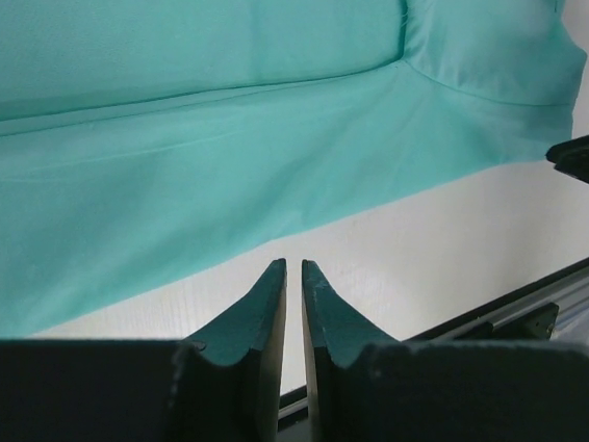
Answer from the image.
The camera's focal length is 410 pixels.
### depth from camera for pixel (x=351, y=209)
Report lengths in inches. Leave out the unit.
11.9

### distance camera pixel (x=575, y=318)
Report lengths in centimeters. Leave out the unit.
63.0

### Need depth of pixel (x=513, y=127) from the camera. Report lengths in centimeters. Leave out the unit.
35.1

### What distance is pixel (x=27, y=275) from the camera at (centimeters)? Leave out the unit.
20.7

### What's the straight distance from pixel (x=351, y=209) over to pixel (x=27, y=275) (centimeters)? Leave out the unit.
20.4

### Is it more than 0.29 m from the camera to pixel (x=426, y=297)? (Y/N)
Y

